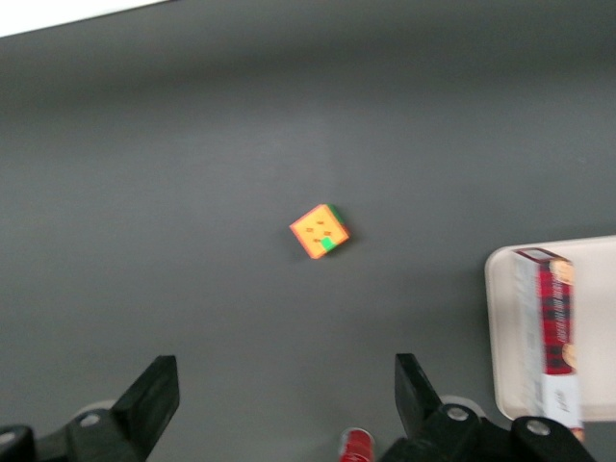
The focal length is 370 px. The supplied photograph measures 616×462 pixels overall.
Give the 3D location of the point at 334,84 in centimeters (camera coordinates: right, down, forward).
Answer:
(3.4, -22.1, 54.3)

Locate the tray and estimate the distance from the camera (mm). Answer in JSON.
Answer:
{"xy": [500, 318], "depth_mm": 541}

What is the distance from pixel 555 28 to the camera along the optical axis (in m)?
0.495

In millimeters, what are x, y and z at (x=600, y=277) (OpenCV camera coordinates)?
(406, 58, 521)

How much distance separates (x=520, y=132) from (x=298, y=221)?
13.05 inches

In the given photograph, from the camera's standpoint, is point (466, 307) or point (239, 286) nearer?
point (466, 307)

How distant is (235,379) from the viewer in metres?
0.617

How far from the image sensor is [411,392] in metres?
0.120

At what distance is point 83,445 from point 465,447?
0.094 m

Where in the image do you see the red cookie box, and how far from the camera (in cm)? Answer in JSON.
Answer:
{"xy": [553, 327], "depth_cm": 45.5}

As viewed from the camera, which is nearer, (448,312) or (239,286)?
(448,312)

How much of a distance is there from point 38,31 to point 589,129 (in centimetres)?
84.2

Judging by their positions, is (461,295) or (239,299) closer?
(461,295)

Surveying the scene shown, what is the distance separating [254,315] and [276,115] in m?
0.313

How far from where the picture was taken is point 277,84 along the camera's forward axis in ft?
1.820

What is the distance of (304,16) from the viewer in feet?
1.767

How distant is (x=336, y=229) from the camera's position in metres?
0.515

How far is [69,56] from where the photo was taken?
59.6 centimetres

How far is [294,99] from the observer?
0.554 m
